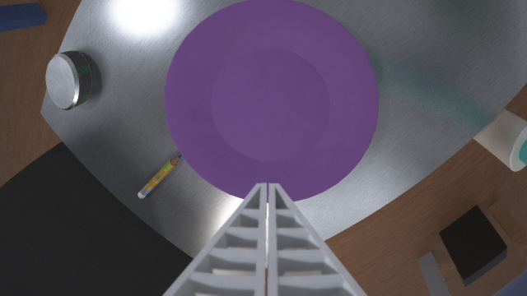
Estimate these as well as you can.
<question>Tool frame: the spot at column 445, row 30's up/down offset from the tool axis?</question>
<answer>9.4cm up</answer>
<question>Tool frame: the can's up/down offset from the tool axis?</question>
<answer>3.5cm up</answer>
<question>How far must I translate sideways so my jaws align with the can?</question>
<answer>26.7cm left</answer>
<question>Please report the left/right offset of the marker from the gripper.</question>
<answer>15.6cm left</answer>
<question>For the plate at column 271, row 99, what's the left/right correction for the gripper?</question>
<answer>0.3cm right</answer>
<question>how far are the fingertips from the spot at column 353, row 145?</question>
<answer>18.9cm</answer>
